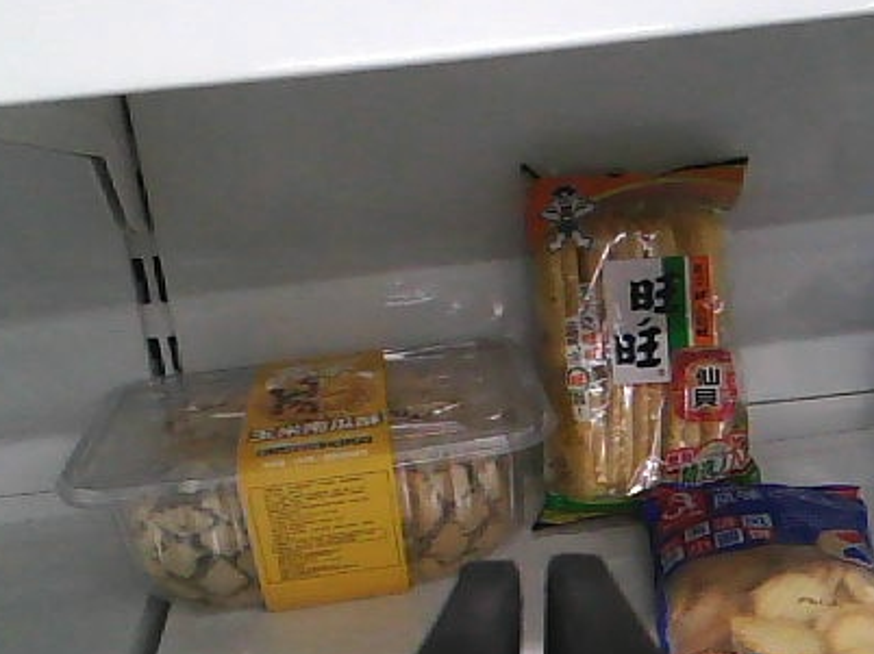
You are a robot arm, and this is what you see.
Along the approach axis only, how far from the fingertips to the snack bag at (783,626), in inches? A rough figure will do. I'd say 11 inches.
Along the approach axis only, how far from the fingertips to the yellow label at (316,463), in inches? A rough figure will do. I'd say 14 inches.
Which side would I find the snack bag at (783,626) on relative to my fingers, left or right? Right!
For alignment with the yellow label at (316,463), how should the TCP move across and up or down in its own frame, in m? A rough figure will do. You'd move 0.10 meters left and 0.15 meters down.
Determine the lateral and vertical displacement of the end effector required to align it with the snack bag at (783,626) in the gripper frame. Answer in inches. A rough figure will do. It's 4 inches right and 7 inches down.
